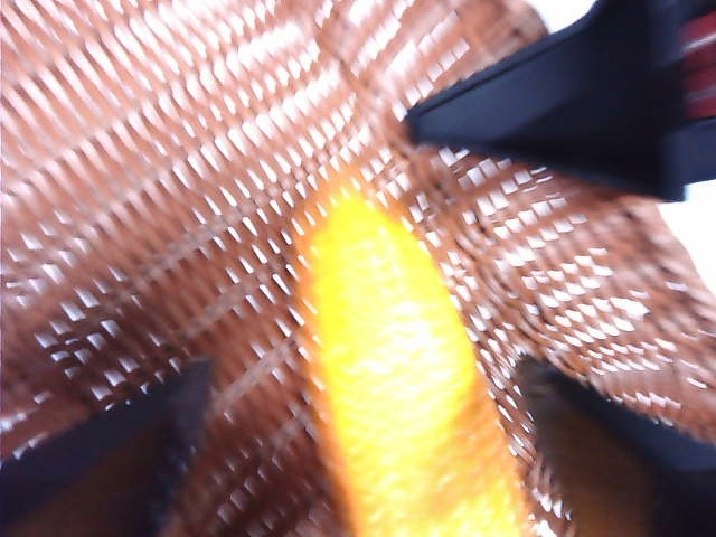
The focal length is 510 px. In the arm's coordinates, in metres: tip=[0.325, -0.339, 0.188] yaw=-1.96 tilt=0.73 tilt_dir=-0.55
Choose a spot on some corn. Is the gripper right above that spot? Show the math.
Corn: at (403, 382)
Where the gripper would land: (366, 371)
Gap right in the picture ≈ 0.003 m
Gap up in the picture ≈ -0.007 m
Picture right, in the arm's axes = (cos(yaw), sin(yaw)) = (cos(-1.96), sin(-1.96)) = (-0.379, -0.925)
Picture up, in the arm's axes = (-sin(yaw), cos(yaw)) = (0.925, -0.379)
Move = gap right × picture right + gap up × picture up = 0.003 × (-0.379, -0.925) + (-0.007) × (0.925, -0.379) = (-0.008, 0.000) m
New position = tip + move = (0.325, -0.339) + (-0.008, 0.000) = (0.317, -0.339) m
Length of the move = √((-0.008)² + 0.000²) = 0.008 m
Lined up (within 0.02 m)? 0.008 < 0.02, so yes
